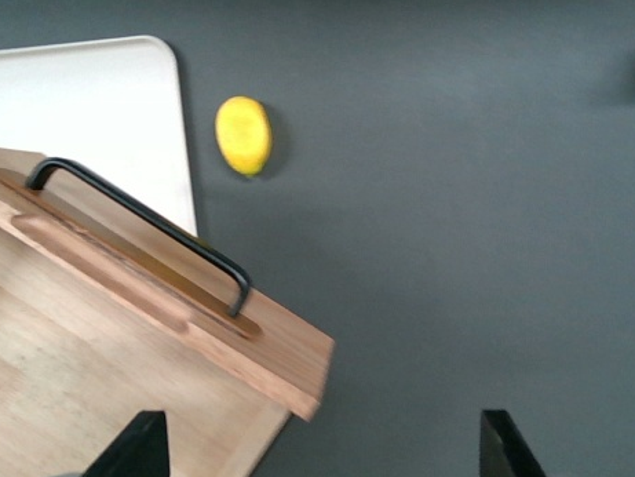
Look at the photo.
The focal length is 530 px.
What's the range from the camera to the point at x=547, y=299?

Depth: 60.8 cm.

How far away from the viewer does the point at x=339, y=69 sit?

Maybe 59.3 cm.

So how far is the point at x=565, y=64 from the point at x=547, y=299?

The distance is about 26.9 cm.

how far apart the point at x=339, y=69 and the point at x=495, y=301

32.2 cm or so.

Let me check the distance from the point at x=0, y=42 to the point at x=332, y=152.

Just about 39.5 cm.

Please report the distance between the lens and the point at x=565, y=64.

Roughly 57.1 cm.

